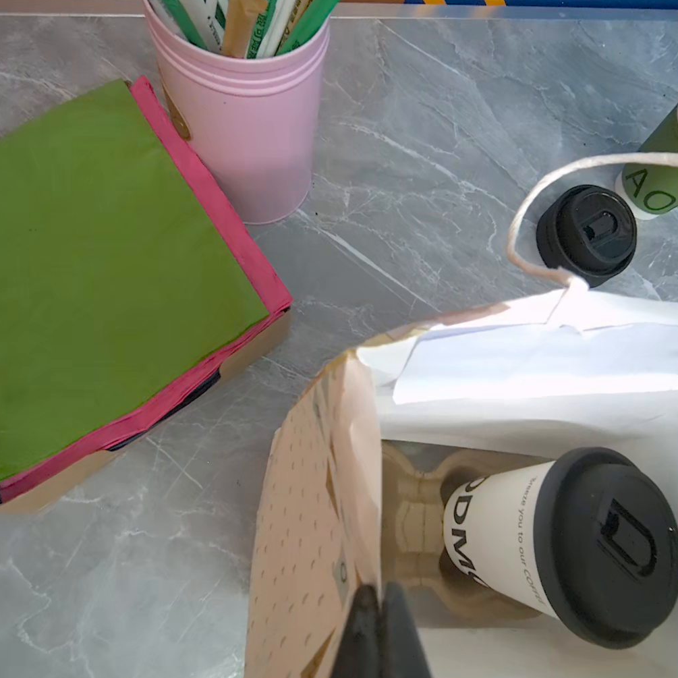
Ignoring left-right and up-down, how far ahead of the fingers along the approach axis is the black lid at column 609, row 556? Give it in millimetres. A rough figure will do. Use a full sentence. The axial distance from the jaws to the black lid at column 609, row 556 is 87 millimeters.
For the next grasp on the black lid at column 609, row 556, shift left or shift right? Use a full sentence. From the hand's current position, the black lid at column 609, row 556 is to the right.
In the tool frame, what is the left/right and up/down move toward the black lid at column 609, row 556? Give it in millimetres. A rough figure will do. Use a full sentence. In the gripper's frame, pointing the fingers straight at the black lid at column 609, row 556 calls for a shift of 110 millimeters right and 88 millimeters down.
